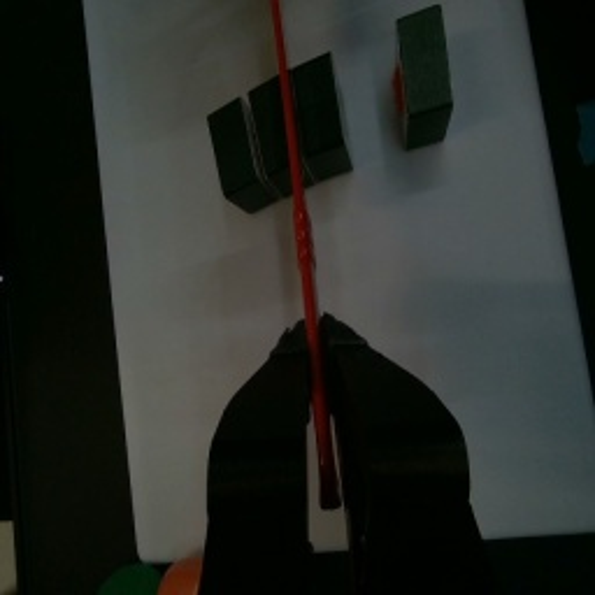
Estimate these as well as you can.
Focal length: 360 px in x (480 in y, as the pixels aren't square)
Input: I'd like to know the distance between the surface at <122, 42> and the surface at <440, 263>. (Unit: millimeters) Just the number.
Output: 249
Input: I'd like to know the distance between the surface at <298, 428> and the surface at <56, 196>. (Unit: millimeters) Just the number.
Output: 279
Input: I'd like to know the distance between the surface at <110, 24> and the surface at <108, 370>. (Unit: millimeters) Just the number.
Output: 189
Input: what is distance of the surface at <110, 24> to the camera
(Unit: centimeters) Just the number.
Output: 26.4
